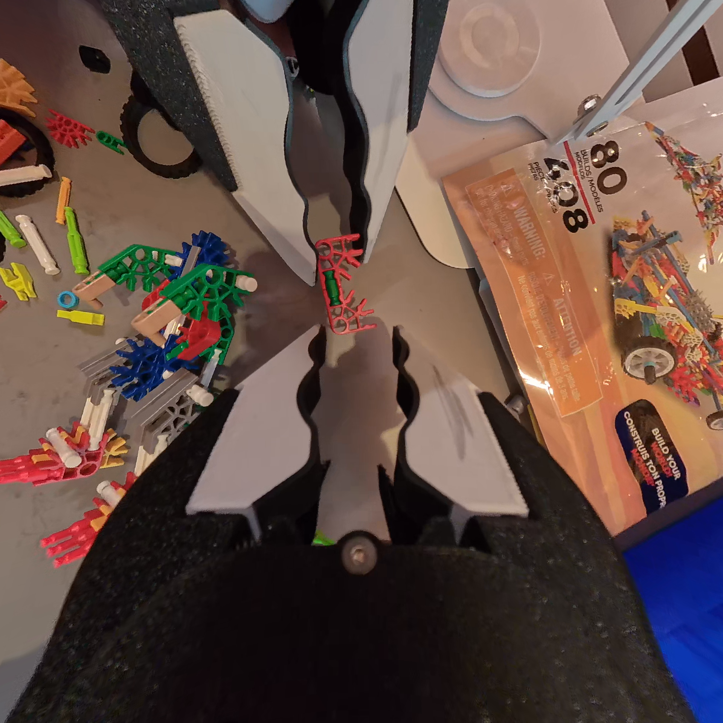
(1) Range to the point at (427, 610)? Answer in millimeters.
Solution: 45 mm, roughly.
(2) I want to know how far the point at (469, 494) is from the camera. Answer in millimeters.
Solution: Roughly 65 mm from the viewpoint.
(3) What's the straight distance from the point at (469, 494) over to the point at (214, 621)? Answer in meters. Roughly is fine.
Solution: ~0.05 m
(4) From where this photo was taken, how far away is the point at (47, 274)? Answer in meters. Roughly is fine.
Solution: Around 0.17 m.
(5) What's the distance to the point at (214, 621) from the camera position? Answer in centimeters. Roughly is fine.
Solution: The camera is 4 cm from the point at (214, 621).
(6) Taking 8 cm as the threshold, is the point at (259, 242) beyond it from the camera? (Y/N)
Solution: Y
